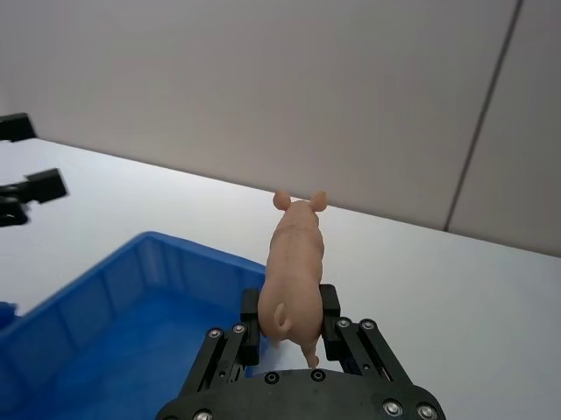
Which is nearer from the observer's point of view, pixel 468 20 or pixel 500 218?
pixel 468 20

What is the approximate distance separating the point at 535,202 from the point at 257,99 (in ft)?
1.413

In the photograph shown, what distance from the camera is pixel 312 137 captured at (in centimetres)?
55.3

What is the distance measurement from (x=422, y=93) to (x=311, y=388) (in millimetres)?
455

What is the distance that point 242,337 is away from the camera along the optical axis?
0.137m

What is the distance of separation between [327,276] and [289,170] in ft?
0.739

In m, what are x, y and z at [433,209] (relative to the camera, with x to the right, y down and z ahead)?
(0.238, -0.001, 0.530)

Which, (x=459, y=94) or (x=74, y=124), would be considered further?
(x=74, y=124)

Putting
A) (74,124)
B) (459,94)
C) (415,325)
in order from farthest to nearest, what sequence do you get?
(74,124) > (459,94) > (415,325)

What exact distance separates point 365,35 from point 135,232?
0.424m

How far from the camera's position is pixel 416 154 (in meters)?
0.500

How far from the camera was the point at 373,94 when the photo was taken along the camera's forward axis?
48.6 cm

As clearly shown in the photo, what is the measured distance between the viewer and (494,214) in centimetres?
49.6

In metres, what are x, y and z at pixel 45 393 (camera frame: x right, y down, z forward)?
(-0.201, 0.158, 0.294)

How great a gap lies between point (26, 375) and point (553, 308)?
1.776 ft

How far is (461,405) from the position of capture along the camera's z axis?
29.9cm

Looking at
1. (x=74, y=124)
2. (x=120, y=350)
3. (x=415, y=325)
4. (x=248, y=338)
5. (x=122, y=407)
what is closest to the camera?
(x=248, y=338)

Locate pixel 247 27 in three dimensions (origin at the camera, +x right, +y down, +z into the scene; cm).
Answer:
(-4.6, -27.3, 51.1)

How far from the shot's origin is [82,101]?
0.713m

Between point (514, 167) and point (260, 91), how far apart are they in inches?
14.98

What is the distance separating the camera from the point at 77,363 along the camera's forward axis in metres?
0.318

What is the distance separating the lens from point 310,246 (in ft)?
0.549

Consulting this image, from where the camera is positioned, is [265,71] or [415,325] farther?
[265,71]
